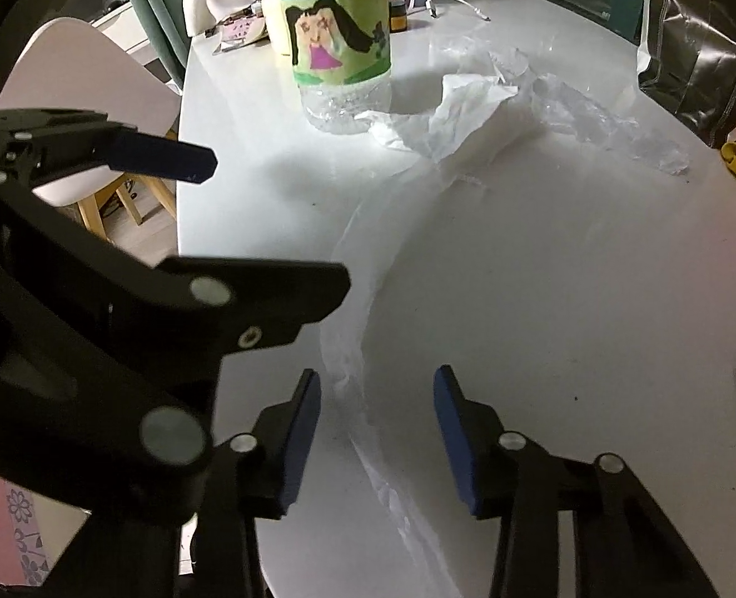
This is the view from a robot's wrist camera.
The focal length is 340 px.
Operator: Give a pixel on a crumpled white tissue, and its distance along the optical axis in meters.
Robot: x=468, y=113, 0.169m
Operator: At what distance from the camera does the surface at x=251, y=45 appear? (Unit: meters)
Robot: 0.339m
